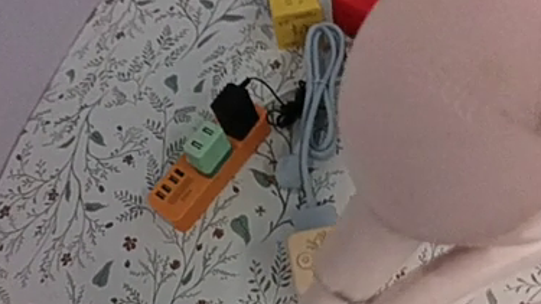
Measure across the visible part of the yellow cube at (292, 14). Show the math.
Real span: about 5.9 cm
Edge pixels: (273, 18), (321, 9)
Span in pixels = sqrt((321 - 273)^2 + (18 - 9)^2) = 49 px
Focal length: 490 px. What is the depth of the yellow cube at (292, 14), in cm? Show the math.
Depth = focal length * real span / span in pixels = 490 * 5.9 / 49 = 59.0 cm
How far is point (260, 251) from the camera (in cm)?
49.4
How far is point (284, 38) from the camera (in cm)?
59.2
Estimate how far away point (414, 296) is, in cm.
6.5
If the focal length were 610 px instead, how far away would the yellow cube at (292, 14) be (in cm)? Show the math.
Depth = focal length * real span / span in pixels = 610 * 5.9 / 49 = 73.4 cm
